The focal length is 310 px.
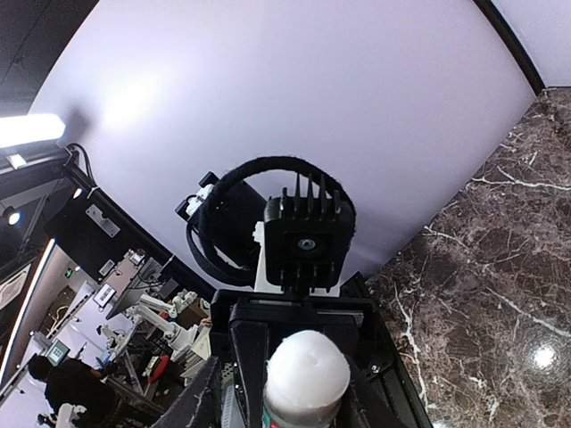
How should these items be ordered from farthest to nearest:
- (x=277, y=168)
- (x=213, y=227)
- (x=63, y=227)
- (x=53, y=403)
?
(x=53, y=403), (x=63, y=227), (x=213, y=227), (x=277, y=168)

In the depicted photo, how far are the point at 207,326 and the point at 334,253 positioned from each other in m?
0.835

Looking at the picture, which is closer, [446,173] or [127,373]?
[446,173]

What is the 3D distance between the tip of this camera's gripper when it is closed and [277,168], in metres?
0.083

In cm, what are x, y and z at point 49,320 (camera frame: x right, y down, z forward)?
(-404.8, 188.5, 417.0)

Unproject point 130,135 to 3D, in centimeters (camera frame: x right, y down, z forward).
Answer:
(-32.8, -17.8, 61.7)

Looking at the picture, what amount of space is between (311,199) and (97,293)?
4.323m

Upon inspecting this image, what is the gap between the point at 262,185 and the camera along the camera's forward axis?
621mm

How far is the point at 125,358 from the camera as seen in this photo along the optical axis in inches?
117.06

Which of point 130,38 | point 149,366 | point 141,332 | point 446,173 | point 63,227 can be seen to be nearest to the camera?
point 130,38

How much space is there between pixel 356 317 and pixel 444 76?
657 mm

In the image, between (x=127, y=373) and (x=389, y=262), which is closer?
(x=389, y=262)

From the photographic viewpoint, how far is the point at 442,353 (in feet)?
1.247

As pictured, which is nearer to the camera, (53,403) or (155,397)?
(53,403)

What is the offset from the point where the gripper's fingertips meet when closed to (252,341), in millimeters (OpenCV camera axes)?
(-13, 13, 54)

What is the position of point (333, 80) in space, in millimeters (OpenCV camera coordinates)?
(117, -279, 591)

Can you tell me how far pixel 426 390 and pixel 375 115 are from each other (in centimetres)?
53.3

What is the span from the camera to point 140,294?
0.993 metres

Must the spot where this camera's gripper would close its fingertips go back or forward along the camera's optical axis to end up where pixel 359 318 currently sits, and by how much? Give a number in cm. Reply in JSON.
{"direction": "forward", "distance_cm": 7.8}

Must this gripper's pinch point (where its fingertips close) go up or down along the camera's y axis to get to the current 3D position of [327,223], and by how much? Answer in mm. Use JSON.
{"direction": "up", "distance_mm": 48}

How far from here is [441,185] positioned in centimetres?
65.6

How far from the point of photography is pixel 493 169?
0.551m

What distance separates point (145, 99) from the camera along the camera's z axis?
59.4 centimetres

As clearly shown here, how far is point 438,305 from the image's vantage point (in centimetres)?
45.6

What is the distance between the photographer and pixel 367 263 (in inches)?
28.11

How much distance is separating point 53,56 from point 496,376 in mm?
3812

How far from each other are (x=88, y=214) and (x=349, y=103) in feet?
2.415
